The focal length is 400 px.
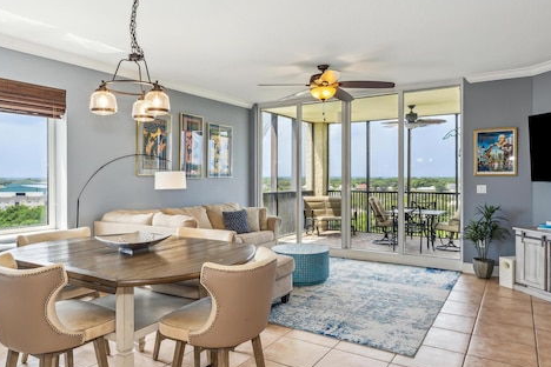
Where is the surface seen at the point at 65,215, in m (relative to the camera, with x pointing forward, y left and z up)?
(4.16, 2.28, -0.35)

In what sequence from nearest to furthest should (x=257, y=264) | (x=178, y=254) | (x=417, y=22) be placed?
(x=257, y=264)
(x=178, y=254)
(x=417, y=22)

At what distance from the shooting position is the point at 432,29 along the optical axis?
12.0 feet

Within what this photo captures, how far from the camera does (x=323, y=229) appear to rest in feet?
24.1

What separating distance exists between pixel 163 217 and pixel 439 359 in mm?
2808

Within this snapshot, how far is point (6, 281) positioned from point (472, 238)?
5.15m

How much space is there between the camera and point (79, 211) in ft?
14.1

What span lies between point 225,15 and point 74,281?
91.5 inches

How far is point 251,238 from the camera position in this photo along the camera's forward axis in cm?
550

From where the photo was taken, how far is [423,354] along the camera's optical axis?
3.06 m

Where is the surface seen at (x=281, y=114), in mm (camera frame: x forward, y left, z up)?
(7253, -105, 1263)

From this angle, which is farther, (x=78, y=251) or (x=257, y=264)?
(x=78, y=251)

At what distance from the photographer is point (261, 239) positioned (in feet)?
18.6

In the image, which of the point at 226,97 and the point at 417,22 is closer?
the point at 417,22

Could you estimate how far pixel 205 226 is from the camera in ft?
18.2

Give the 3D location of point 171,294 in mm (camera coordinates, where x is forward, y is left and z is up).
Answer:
(3244, 863, -915)

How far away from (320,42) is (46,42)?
106 inches

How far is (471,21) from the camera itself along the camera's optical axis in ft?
11.4

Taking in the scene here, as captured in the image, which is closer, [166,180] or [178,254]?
[178,254]

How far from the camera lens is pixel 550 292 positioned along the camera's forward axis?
4.46 m

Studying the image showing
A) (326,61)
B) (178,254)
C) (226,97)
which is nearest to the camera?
(178,254)

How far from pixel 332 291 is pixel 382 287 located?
2.08 ft

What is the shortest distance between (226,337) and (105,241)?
1.17 m
